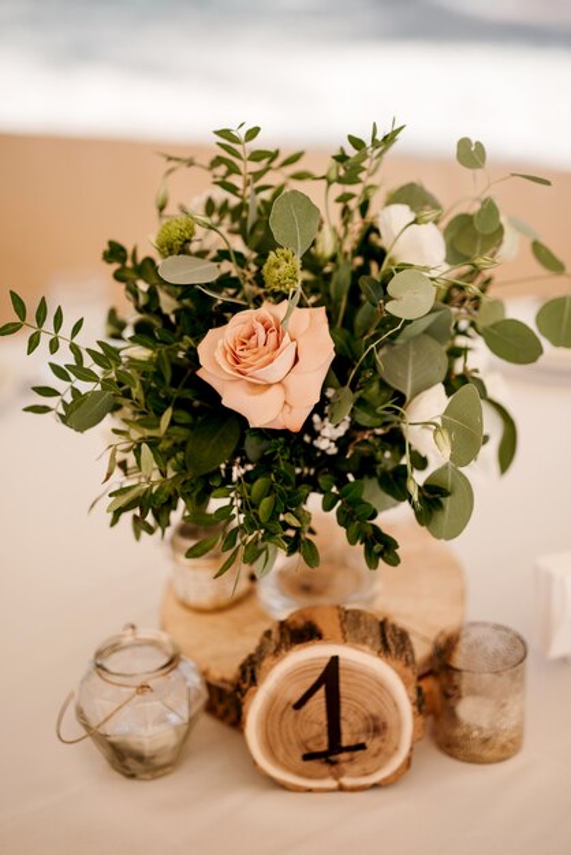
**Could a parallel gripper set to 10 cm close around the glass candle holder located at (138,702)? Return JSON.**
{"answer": true}

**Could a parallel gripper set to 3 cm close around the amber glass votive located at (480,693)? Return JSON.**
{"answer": false}

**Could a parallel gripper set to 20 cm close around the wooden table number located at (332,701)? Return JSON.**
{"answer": true}

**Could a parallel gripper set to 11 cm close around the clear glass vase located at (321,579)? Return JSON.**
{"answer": true}

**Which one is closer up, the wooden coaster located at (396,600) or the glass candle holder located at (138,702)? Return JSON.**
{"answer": "glass candle holder"}

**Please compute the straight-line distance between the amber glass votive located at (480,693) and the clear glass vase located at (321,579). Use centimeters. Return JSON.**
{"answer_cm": 14.8}

